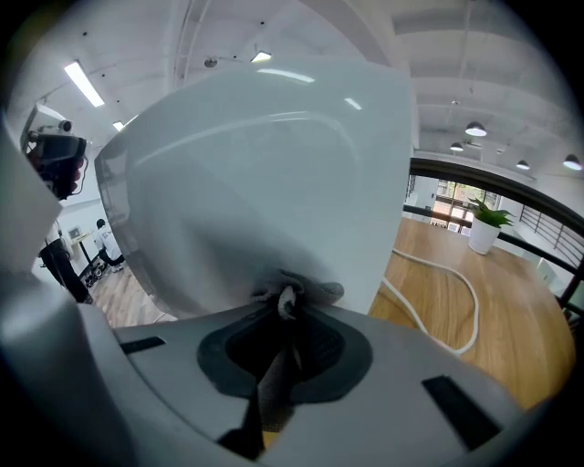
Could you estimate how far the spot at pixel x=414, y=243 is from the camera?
Its depth is about 12.8 inches.
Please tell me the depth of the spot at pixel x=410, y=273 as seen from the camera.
Its depth is about 9.1 inches.
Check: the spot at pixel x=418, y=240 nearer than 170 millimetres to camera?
No
